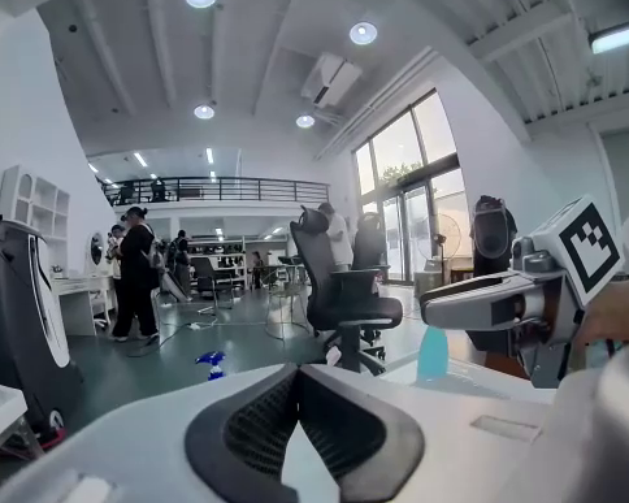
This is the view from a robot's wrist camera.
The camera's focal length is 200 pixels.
Operator: The point at <257, 143> is how far from the point at <231, 333>? I need it in meters.
Robot: Roughly 6.0 meters
Operator: Taking depth into account, what's the distance between the point at <317, 130> and the point at <216, 143>? I need it in meters.
Robot: Roughly 3.5 meters
Operator: If I'm looking through this camera, how far away is the point at <413, 144>? I need it in meters.
Robot: Roughly 4.3 meters
Operator: Check whether the distance from the camera to the point at <216, 143> is below 10 meters. Write 1 for yes and 0 for no.
Robot: 1
Operator: I'd like to know the distance between the point at <413, 144> and the point at <335, 116>. I need it in meters.
Robot: Roughly 2.7 meters
Operator: Is the point at <335, 116> at less than 4 meters from the camera? Write 1 for yes and 0 for no.
Robot: 0
Operator: Looking at this photo, what's the depth of the point at <231, 333>? I need it in meters.
Robot: Roughly 2.0 meters
Operator: Need depth of the point at <242, 251> from the camera. I need it in meters.
Robot: Roughly 5.8 meters
